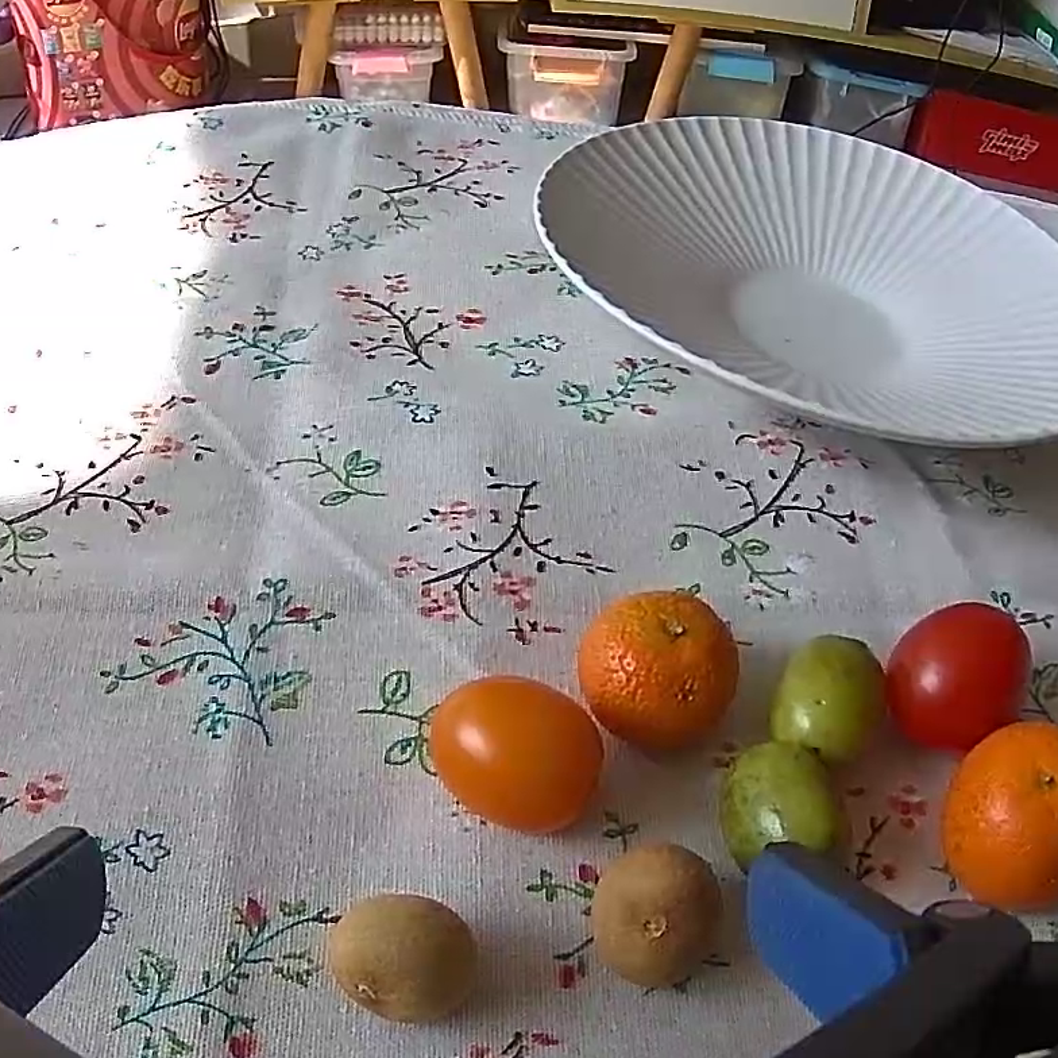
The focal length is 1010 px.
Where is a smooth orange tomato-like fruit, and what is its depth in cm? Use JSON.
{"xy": [513, 746], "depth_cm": 19.5}
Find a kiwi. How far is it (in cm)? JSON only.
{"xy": [401, 960], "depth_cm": 17.1}
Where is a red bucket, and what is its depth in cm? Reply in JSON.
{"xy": [108, 8], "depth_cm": 99.1}
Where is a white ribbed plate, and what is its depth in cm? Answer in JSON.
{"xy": [836, 277], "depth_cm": 34.3}
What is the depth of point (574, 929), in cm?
19.5
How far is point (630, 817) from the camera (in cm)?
21.2
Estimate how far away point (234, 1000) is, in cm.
18.3
